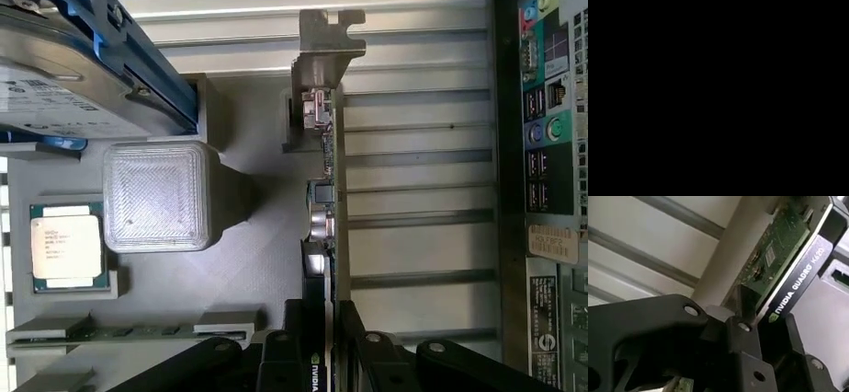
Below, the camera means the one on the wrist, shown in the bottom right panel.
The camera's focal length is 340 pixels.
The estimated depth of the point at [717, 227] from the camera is 21.4 cm.
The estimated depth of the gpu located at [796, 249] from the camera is 13.0 cm.
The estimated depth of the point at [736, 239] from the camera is 21.0 cm.
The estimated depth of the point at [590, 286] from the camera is 24.0 cm.
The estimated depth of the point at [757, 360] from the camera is 9.7 cm.
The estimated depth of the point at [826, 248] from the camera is 12.7 cm.
